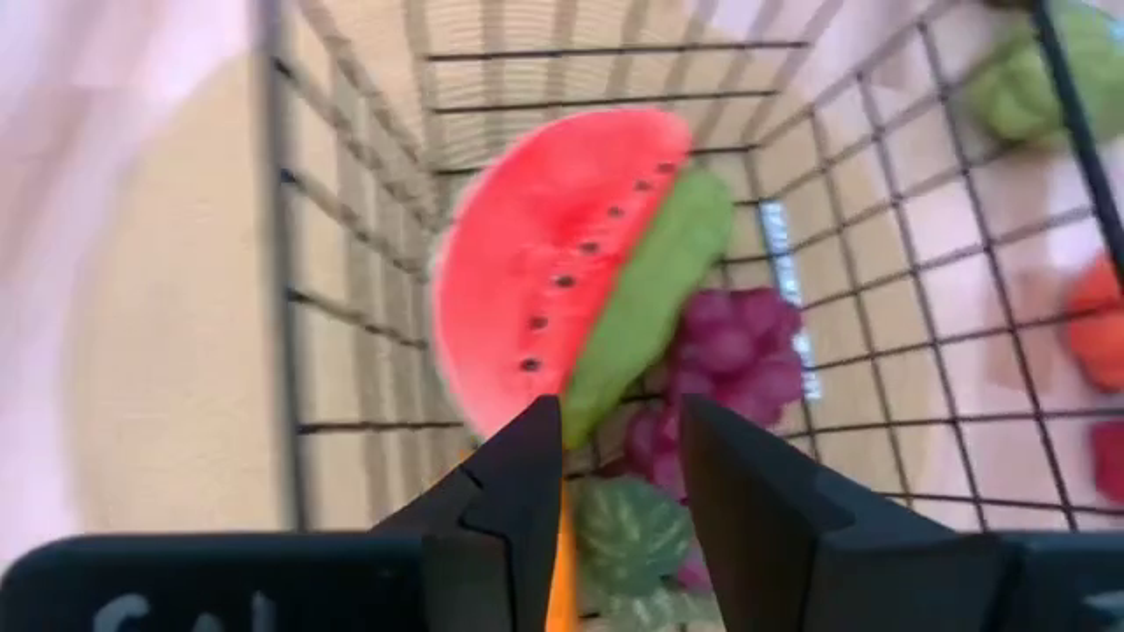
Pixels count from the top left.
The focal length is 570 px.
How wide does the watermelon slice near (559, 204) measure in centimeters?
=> The real width of the watermelon slice near (559, 204) is roughly 6.3 centimeters.
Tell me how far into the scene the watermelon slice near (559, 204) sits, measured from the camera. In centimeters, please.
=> The photo places the watermelon slice near (559, 204) at a depth of 21.2 centimeters.
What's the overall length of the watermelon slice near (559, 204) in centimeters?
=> The longest measurement of the watermelon slice near (559, 204) is around 12.5 centimeters.
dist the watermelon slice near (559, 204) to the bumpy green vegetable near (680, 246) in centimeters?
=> Going straight from the watermelon slice near (559, 204) to the bumpy green vegetable near (680, 246) covers 5.1 centimeters.
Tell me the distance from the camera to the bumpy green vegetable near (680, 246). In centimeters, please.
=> The distance between the lens and the bumpy green vegetable near (680, 246) is 22.4 centimeters.
